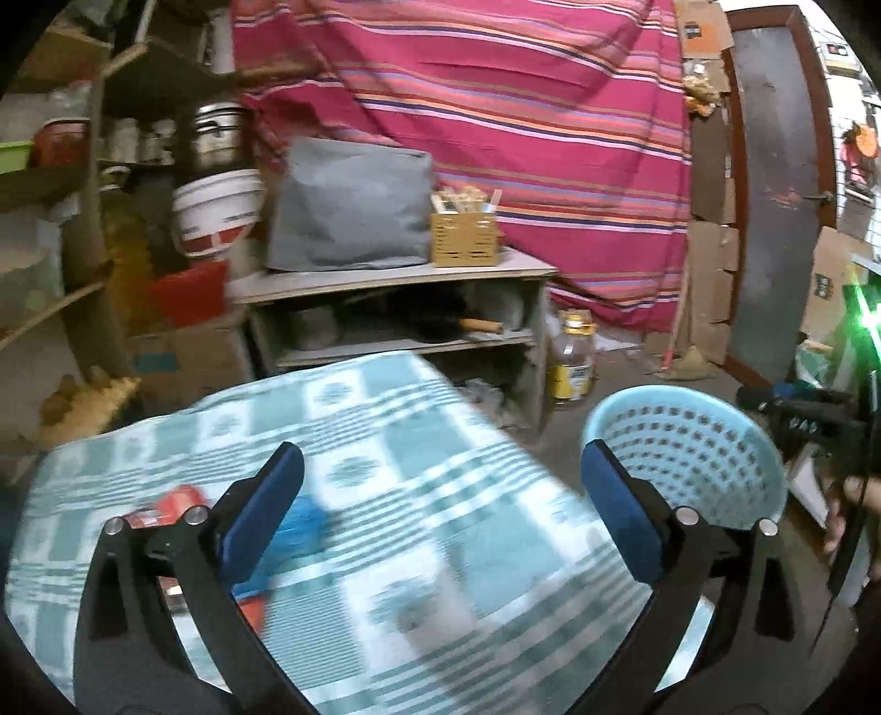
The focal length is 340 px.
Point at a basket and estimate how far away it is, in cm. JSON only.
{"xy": [463, 239], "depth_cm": 77.5}
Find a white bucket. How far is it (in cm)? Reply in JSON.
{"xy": [215, 209], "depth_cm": 73.7}
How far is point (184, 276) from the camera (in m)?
0.619
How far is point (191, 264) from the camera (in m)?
0.776
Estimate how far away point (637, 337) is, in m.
1.490
